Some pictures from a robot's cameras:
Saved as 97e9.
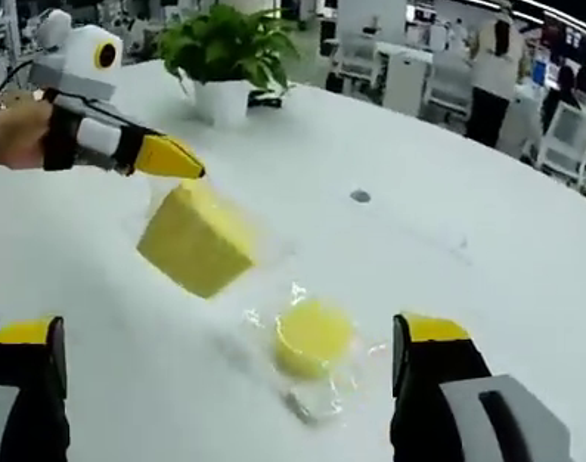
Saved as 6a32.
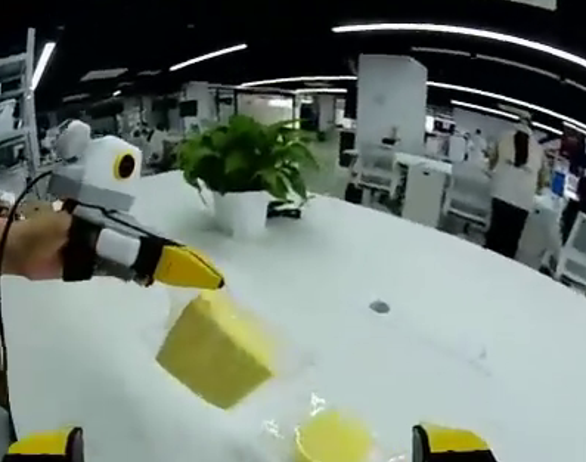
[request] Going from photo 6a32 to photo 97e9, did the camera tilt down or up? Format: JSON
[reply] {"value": "down"}
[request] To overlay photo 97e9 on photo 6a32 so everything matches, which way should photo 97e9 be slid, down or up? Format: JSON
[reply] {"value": "down"}
